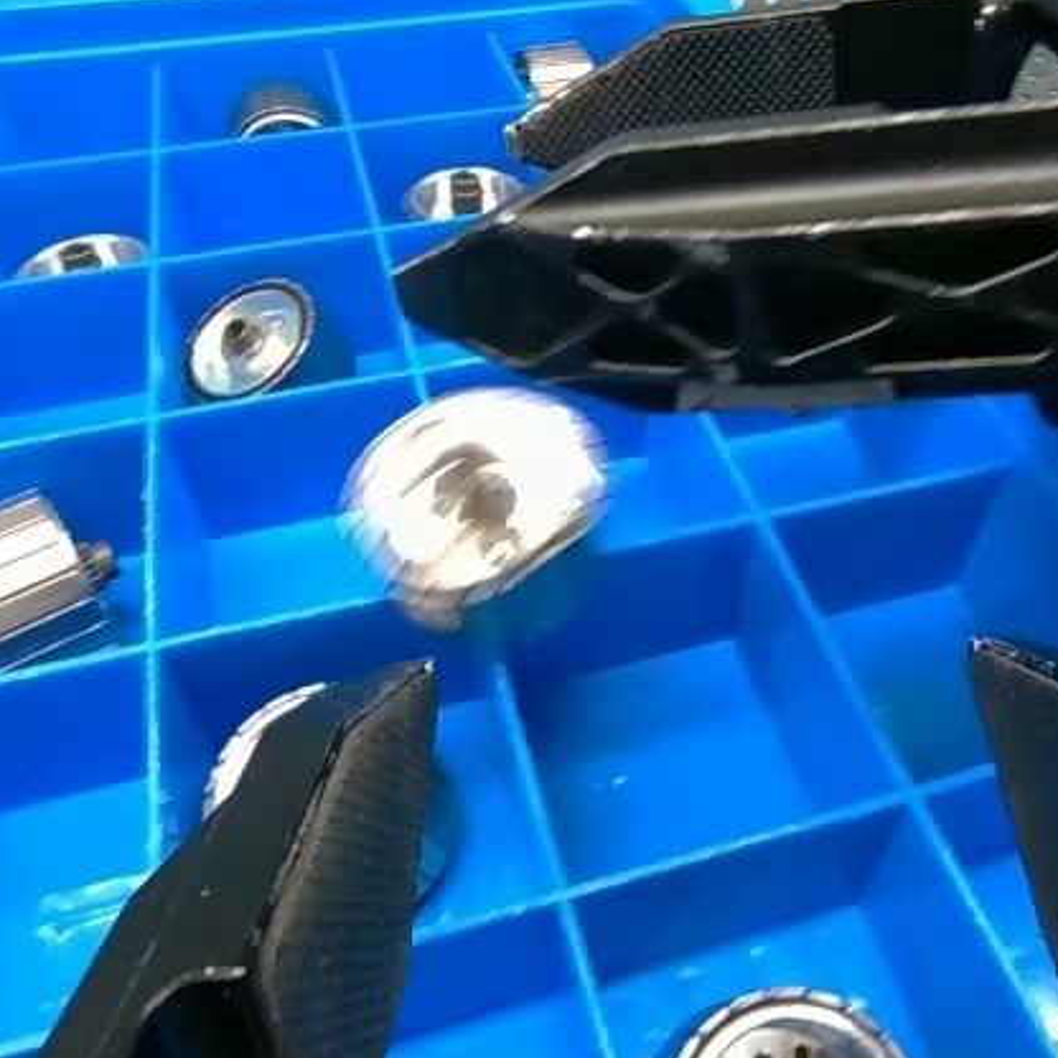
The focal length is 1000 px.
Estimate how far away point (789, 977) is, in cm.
16.1
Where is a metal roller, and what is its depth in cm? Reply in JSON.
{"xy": [476, 504], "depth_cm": 16.1}
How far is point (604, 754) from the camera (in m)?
0.188
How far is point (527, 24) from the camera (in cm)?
27.7
